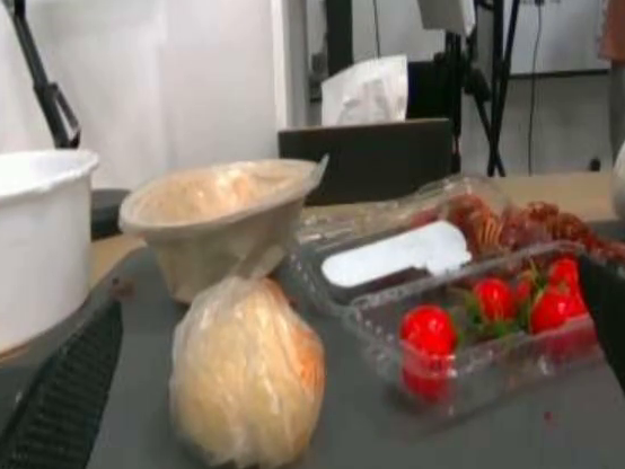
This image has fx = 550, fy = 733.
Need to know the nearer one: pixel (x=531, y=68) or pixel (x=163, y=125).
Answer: pixel (x=163, y=125)
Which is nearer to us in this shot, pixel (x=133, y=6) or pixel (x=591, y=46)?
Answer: pixel (x=133, y=6)
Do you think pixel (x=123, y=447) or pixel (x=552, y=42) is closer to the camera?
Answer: pixel (x=123, y=447)
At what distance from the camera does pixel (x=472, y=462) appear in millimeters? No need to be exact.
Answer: about 256 millimeters
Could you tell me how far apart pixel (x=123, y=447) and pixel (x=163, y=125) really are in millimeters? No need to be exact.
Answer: about 594 millimeters
